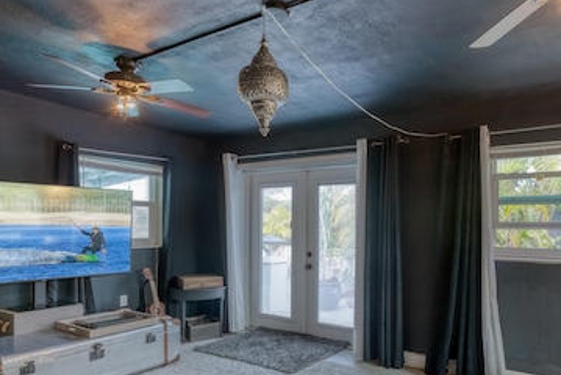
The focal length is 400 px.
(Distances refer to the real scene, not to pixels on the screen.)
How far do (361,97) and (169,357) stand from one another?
116 inches

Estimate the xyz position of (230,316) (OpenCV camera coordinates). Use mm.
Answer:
(-551, 1560, 4821)

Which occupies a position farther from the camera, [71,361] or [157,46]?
[71,361]

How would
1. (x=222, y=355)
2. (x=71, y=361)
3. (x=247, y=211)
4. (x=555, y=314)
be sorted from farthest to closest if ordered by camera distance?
(x=247, y=211) → (x=222, y=355) → (x=71, y=361) → (x=555, y=314)

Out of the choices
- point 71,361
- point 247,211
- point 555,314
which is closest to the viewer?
point 555,314

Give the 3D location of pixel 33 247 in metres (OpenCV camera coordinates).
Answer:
(-1.96, 0.53, 3.71)

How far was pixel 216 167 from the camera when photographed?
5.42 m

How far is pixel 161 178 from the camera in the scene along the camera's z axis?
197 inches

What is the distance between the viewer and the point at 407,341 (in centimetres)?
350

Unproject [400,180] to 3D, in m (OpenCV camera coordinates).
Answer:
(1.19, -0.06, 3.72)

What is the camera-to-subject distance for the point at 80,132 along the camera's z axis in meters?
4.38

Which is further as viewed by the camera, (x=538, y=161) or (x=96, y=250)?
(x=96, y=250)

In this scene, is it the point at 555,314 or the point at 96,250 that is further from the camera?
the point at 96,250

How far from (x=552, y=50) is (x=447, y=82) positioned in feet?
2.54

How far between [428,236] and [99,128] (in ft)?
11.3

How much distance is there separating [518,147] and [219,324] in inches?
146

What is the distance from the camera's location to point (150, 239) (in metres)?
4.91

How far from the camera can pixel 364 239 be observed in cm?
381

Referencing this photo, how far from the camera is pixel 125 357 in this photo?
357 centimetres

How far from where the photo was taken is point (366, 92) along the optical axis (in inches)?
130

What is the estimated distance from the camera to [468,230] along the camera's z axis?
3049 mm

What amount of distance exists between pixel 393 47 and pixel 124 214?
306 centimetres

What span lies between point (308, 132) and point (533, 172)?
7.90 feet
